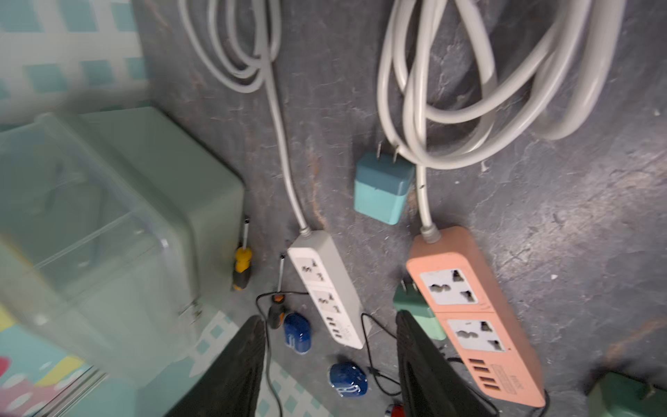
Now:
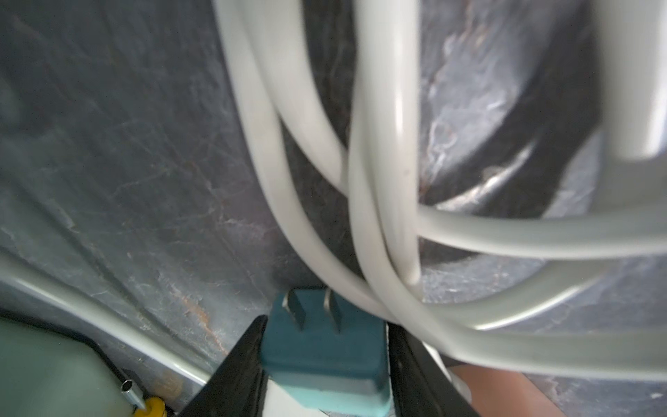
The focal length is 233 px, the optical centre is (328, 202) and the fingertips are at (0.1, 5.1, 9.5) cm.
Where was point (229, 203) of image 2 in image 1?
[358, 99]
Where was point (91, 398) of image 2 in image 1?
[228, 217]
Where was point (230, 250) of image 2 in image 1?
[348, 125]
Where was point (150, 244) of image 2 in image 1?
[314, 117]
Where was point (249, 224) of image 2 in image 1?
[362, 111]
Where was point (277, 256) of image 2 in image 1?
[367, 131]
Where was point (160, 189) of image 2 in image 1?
[333, 88]
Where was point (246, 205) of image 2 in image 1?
[364, 101]
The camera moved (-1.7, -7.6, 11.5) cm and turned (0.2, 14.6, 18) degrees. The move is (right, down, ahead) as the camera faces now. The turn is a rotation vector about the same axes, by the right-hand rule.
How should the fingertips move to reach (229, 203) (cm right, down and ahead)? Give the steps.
Match in image 1: (358, 99)
Lens distortion: small, but non-square pixels can throw off triangulation
Estimated depth ~ 7.8 cm
Right of the camera = (x - centre x) * depth / focal length = (229 - 328) * 7.8 / 233 = -3.3 cm
Down from the camera = (y - centre y) * depth / focal length = (203 - 202) * 7.8 / 233 = 0.0 cm
Offset = (right, down, depth) - fingertips = (-3.3, 0.0, 7.8) - (0.1, 5.1, 9.5) = (-3.4, -5.1, -1.7) cm
Between the fingers? no
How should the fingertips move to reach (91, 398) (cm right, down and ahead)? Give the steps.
Match in image 1: (228, 217)
Lens distortion: small, but non-square pixels can throw off triangulation
Estimated depth ~ 18.4 cm
Right of the camera ~ -18.6 cm
Down from the camera ~ 14.4 cm
Offset = (right, down, depth) - fingertips = (-18.6, 14.4, 18.4) - (0.1, 5.1, 9.5) = (-18.7, 9.3, 8.9) cm
Between the fingers? no
